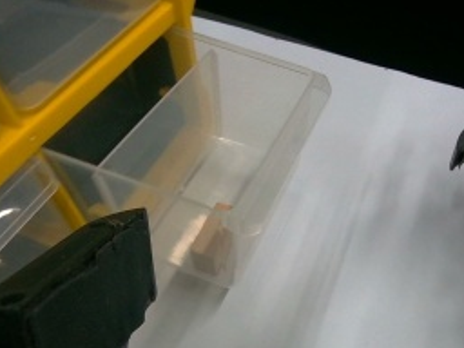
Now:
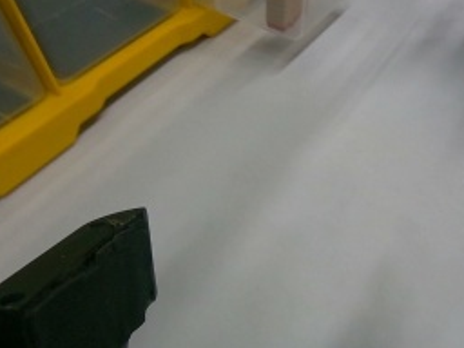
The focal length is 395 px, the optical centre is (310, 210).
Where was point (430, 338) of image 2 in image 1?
out of view
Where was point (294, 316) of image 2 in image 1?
out of view
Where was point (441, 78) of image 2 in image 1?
[399, 280]
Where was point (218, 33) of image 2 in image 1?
hidden
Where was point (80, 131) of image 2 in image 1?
out of view
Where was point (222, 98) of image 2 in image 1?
out of view
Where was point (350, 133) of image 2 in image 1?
out of view
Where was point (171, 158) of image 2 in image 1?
out of view
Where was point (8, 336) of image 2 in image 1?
on the gripper
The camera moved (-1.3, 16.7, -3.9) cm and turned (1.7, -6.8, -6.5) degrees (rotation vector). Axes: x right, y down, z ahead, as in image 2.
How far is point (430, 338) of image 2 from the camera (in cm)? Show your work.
In image 1: out of view, so can't triangulate
Estimated depth ≈ 17.8 cm
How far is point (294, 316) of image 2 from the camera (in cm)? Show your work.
In image 1: out of view, so can't triangulate
Estimated depth ≈ 18.0 cm
